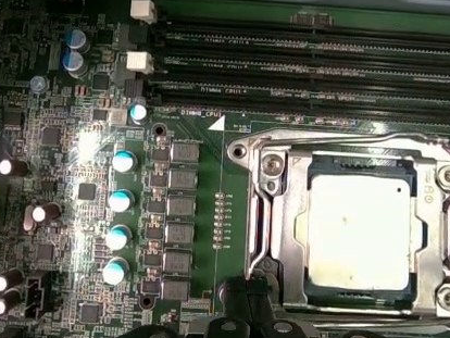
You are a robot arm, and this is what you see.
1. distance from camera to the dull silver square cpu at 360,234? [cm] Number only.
16.1
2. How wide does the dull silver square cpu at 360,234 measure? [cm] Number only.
3.9
